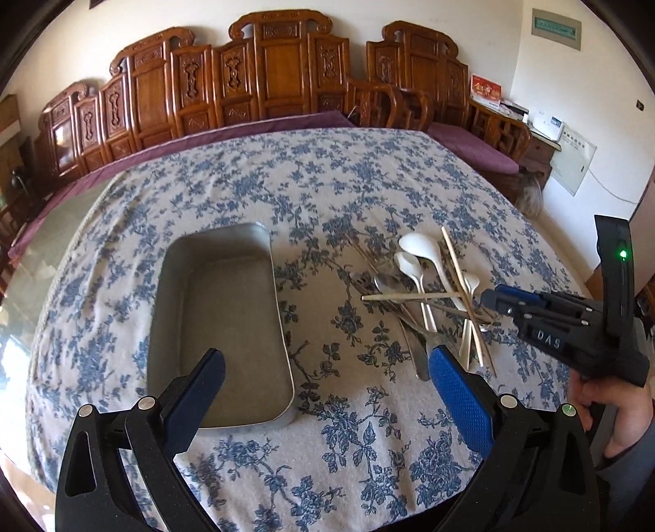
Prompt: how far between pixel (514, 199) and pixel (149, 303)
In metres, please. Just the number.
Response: 1.55

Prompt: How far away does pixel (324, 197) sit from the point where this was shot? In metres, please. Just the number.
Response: 0.40

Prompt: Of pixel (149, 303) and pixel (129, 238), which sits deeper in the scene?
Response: pixel (129, 238)

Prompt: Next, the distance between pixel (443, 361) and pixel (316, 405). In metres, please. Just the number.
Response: 0.14

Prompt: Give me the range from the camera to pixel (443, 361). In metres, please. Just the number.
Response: 0.10

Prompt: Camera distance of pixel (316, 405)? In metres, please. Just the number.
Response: 0.20

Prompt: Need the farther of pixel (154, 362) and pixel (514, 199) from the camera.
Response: pixel (514, 199)

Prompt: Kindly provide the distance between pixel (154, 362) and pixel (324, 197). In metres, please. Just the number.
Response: 0.34

